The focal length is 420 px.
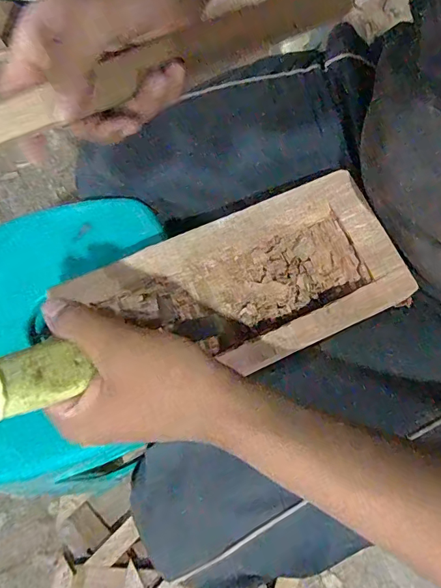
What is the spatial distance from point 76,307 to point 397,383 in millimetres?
268

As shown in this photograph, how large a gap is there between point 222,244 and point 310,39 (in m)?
0.24

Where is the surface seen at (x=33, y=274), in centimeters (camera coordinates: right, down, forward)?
(-18.2, -2.5, 46.8)

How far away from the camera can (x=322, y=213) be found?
1.280ft

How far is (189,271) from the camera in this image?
0.40 metres

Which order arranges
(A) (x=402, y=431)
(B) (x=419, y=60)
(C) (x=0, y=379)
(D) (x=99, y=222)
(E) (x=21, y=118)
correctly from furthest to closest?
(D) (x=99, y=222) → (A) (x=402, y=431) → (B) (x=419, y=60) → (E) (x=21, y=118) → (C) (x=0, y=379)

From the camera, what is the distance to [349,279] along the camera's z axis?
0.38 metres

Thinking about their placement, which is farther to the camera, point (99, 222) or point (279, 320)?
point (99, 222)

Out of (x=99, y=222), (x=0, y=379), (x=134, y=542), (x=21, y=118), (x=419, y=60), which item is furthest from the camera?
(x=134, y=542)

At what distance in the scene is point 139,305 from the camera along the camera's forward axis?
38.9 cm

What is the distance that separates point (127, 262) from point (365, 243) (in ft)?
0.70

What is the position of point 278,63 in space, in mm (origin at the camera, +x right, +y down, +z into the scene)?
(63, -250, 422)

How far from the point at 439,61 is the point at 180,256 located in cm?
26.7

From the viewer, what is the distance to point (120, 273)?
1.300 ft

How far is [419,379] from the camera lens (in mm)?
364

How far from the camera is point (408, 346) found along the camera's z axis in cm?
37.3

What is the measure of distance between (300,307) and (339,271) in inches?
2.00

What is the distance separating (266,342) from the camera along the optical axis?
36.1 cm

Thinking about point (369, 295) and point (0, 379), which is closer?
point (0, 379)

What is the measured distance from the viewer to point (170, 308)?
1.272 feet

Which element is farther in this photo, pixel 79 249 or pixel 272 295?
pixel 79 249

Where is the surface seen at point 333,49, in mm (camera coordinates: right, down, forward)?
(121, -264, 409)

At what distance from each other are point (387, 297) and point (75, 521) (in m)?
0.78
